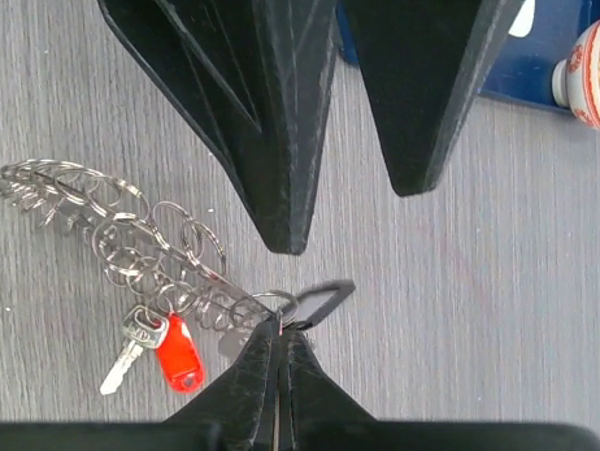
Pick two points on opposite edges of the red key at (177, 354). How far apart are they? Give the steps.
True size ≈ 2.1 cm
Edges: (160, 361), (195, 347)
Size in pixels = √((195 - 160)² + (361 - 347)²) = 38 px
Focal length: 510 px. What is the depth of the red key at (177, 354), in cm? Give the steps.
Depth = focal length · true size / size in pixels = 510 · 2.1 / 38 = 28.2 cm
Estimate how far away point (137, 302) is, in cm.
28.7
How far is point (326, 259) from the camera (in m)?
0.360
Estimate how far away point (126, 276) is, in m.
0.283
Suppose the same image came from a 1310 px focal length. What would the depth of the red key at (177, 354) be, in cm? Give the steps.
Depth = focal length · true size / size in pixels = 1310 · 2.1 / 38 = 72.4 cm
